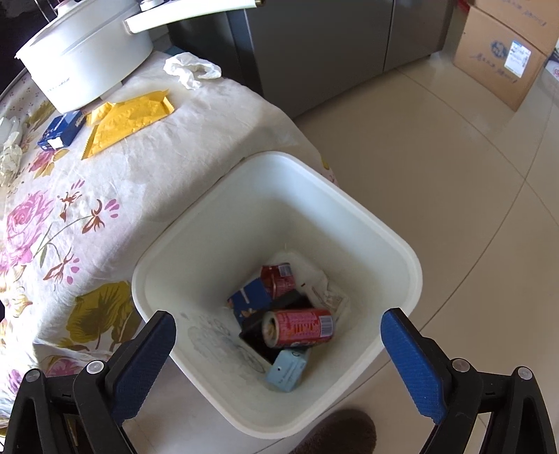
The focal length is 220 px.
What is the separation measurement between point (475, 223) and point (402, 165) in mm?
230

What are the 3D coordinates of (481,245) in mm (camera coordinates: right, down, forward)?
(466, 25, 435)

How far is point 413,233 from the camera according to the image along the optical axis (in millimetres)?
460

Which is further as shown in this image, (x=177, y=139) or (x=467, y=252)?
(x=467, y=252)

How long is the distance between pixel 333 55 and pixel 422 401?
2.005ft

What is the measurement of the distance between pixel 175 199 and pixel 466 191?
2.079ft

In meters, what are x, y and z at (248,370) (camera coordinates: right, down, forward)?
(-0.040, 0.182, 0.302)

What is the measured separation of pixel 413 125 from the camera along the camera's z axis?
57.0 centimetres

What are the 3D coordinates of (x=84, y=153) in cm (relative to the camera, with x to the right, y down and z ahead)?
(-25.1, -10.6, 24.0)

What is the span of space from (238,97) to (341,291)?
338mm

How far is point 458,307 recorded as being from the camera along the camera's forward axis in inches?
15.56

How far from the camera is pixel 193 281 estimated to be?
0.32 metres

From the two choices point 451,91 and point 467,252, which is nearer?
point 467,252

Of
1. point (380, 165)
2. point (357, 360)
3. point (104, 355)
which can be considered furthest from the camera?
point (380, 165)

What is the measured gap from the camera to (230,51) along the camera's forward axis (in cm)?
40.8

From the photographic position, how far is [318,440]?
12.37 inches

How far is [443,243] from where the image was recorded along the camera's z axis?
17.59 inches

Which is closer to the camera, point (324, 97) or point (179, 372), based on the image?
point (179, 372)

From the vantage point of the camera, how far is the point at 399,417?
35.2 cm

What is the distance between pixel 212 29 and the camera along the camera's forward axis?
0.39 metres

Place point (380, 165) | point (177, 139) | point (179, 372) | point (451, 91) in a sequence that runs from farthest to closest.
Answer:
1. point (451, 91)
2. point (380, 165)
3. point (179, 372)
4. point (177, 139)

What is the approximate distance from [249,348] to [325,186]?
0.898 feet

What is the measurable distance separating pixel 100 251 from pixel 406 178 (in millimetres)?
572
